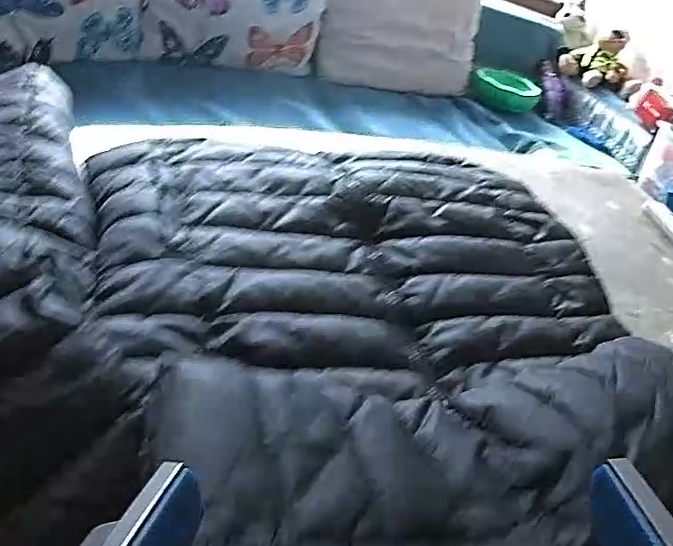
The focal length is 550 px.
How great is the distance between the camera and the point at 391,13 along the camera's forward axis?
2.10 metres

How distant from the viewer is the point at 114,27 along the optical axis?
5.608 feet

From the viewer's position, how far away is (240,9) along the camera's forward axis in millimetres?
1856

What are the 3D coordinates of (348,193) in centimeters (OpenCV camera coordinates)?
(1.1, -7.7, 53.3)

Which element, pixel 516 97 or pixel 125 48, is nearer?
pixel 125 48

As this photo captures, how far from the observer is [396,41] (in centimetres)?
218.6

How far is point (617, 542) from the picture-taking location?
9.9 centimetres

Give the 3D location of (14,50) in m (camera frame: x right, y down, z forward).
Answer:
(-1.145, -0.790, 1.569)

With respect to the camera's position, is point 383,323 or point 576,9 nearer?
point 383,323

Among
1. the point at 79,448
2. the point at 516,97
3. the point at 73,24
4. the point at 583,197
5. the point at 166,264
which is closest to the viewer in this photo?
the point at 79,448

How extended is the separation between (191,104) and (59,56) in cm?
57.2

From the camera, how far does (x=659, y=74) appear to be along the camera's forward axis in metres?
2.41

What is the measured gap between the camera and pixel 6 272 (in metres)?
0.26

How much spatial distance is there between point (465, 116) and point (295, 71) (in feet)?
2.50

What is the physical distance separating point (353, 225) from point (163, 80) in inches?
61.76

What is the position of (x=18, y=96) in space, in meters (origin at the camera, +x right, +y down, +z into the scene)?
(-0.319, -0.178, 0.458)

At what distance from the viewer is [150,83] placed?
5.716ft

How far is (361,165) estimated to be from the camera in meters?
0.60

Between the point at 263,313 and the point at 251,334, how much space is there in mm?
24

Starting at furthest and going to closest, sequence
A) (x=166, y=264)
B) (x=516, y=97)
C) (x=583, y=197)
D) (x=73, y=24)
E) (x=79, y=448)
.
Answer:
(x=516, y=97)
(x=73, y=24)
(x=583, y=197)
(x=166, y=264)
(x=79, y=448)

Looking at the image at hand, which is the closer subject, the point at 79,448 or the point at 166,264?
the point at 79,448

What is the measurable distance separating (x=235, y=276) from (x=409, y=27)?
6.880 ft

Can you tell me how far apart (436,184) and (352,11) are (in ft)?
5.68
